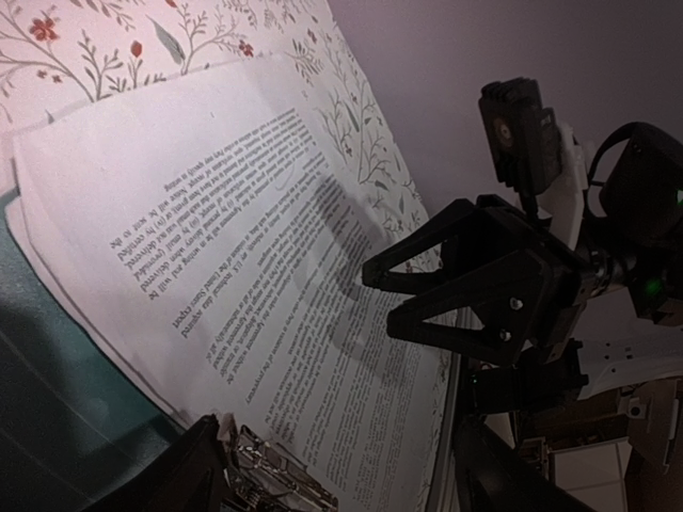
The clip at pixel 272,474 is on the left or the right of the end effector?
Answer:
left
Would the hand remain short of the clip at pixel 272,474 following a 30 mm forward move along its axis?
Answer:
no
